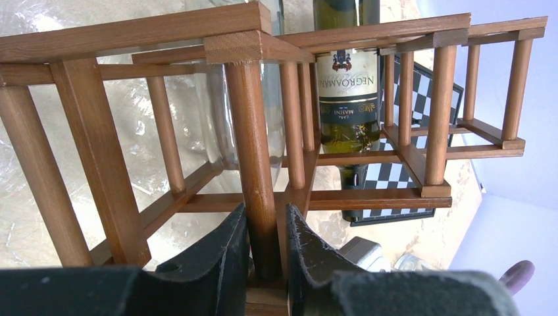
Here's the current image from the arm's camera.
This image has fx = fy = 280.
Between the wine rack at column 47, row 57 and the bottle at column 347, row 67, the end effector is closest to the wine rack.
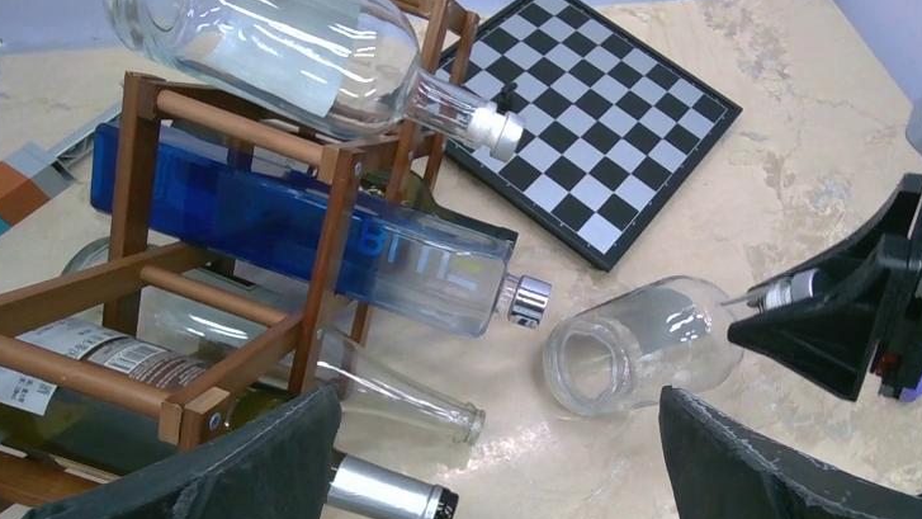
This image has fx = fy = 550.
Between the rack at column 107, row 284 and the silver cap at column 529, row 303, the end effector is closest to the silver cap.
